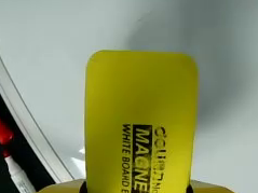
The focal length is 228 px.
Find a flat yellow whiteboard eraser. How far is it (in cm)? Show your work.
Pixel: (140, 145)
Endpoints: (83, 155), (192, 158)
Size in pixels = √((192 - 83)² + (158 - 155)²) = 109 px
True size ≈ 4.5 cm
Distance = focal length · true size / size in pixels = 228 · 4.5 / 109 = 9.4 cm
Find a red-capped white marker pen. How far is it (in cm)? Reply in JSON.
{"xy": [21, 179], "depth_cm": 17.9}
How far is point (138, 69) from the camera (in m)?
0.091
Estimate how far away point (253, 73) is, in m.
0.170
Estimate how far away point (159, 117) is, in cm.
9.1
